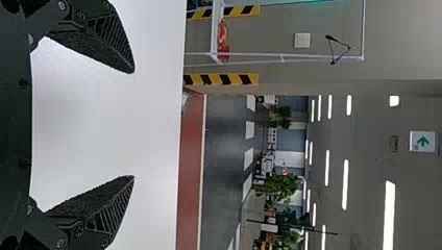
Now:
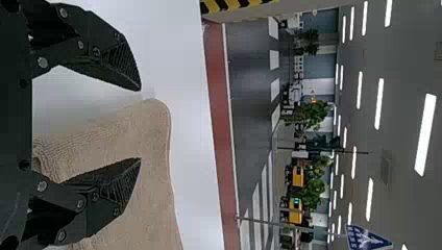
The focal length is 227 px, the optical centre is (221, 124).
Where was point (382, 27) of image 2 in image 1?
[344, 115]
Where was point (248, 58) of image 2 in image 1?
[225, 127]
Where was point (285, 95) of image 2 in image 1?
[257, 164]
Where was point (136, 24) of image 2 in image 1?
[108, 125]
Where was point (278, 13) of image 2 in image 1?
[256, 93]
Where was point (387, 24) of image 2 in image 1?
[348, 113]
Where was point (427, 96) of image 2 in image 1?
[387, 183]
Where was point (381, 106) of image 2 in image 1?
[347, 187]
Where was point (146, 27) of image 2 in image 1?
[119, 127]
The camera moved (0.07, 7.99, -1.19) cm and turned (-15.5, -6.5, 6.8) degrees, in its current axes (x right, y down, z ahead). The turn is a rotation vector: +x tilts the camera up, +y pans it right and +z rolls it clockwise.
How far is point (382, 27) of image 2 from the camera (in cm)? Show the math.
In image 1: (344, 115)
Lens distortion: small
Corrected for the turn = (344, 115) rotated by (15.5, 6.5, -6.8) degrees = (383, 29)
Shift in y = 29 - 27 = 2 px, too small to triangulate
Depth ≈ 557.9 cm
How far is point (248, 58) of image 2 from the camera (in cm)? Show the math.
In image 1: (225, 127)
Lens distortion: small
Corrected for the turn = (225, 127) rotated by (15.5, 6.5, -6.8) degrees = (248, 62)
Shift in y = 62 - 58 = 4 px, too small to triangulate
Depth ≈ 431.3 cm
